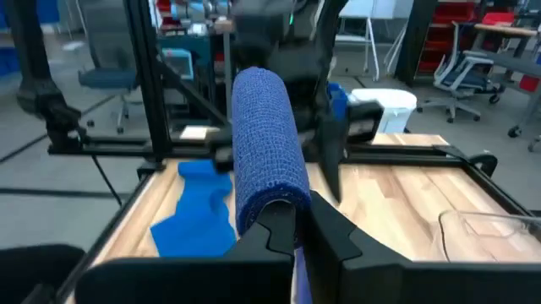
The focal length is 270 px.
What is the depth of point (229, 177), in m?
0.564
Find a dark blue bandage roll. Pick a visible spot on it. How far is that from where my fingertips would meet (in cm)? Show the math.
Where the fingertips would meet: pixel (298, 199), depth ≈ 10.9 cm
Dark blue bandage roll: pixel (271, 176), depth ≈ 9.4 cm
Ahead = object depth - fingertip depth = 9.4 - 10.9 = -1.5 cm
Right of the fingertips ≈ -1.1 cm
Down from the fingertips ≈ -1.0 cm
Straight-line distance = √(ahead² + right² + down²) = √((-1.5)² + (-1.1)² + (-1.0)²) = 2.1 cm
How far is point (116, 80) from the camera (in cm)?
252.9
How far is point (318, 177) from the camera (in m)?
0.587
